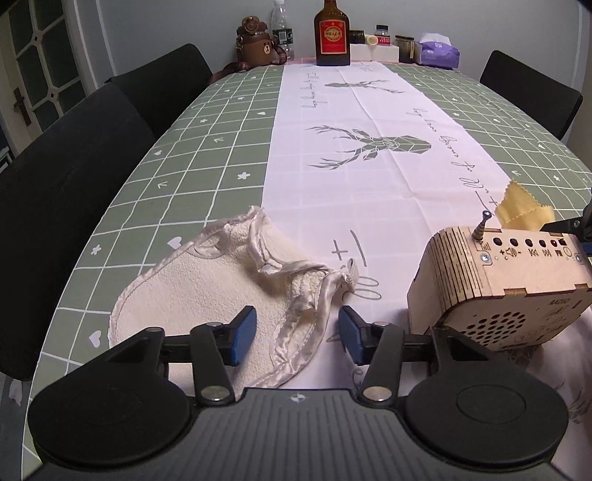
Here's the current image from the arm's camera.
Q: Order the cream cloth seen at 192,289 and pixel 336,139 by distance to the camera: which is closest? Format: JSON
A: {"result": "cream cloth seen at 192,289"}
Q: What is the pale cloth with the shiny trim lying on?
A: The pale cloth is lying on the tablecloth, partly over its white central strip.
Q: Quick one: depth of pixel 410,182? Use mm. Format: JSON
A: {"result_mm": 257}
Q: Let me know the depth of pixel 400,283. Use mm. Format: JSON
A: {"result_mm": 181}
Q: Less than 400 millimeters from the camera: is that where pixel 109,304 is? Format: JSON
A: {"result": true}
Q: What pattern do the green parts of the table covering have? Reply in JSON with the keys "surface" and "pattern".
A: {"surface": "table", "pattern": "white grid lines with small hearts and stars"}
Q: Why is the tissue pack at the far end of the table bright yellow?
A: It's purple, not yellow.
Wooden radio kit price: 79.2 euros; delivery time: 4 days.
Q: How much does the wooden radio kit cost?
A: The wooden radio kit costs 79.2 euros.
